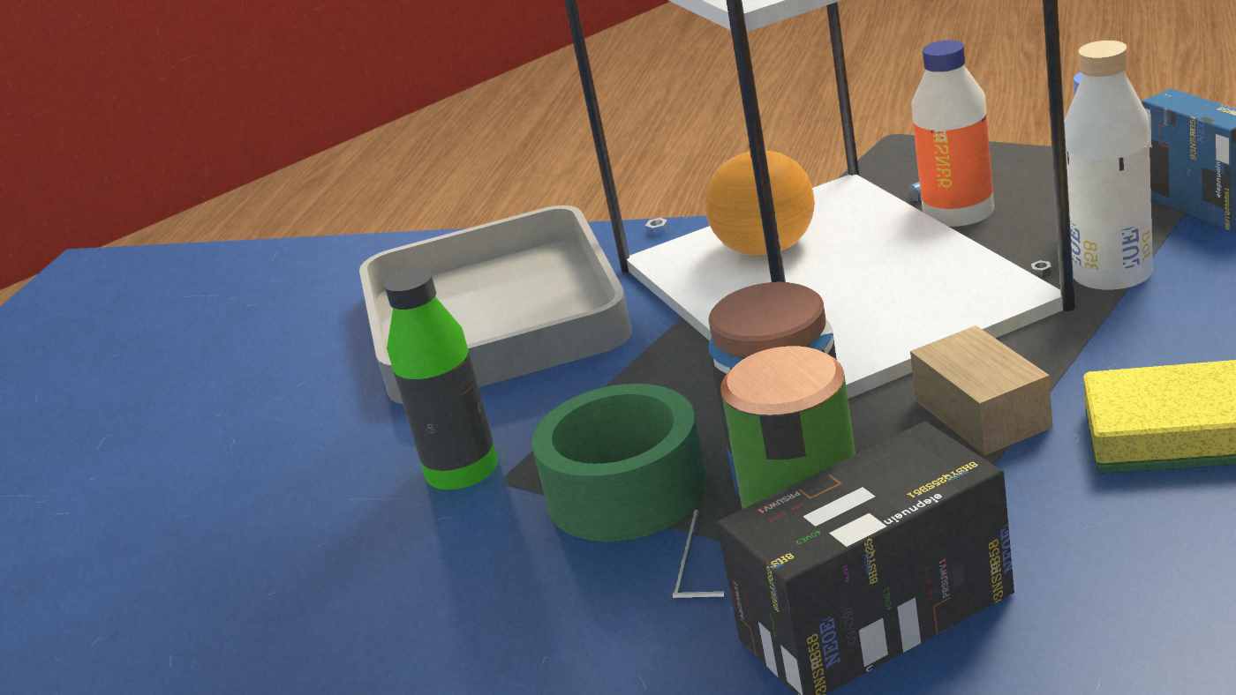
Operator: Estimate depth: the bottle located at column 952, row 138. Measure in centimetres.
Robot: The camera is 119.2 centimeters from the bottle located at column 952, row 138.
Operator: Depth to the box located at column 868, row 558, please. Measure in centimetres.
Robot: The box located at column 868, row 558 sits about 79.0 centimeters away.
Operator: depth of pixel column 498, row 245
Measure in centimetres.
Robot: I'd say 132.4 centimeters.
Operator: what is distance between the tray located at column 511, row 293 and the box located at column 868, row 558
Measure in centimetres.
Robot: Roughly 54.0 centimeters.
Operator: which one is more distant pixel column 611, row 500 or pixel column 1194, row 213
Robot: That would be pixel column 1194, row 213.
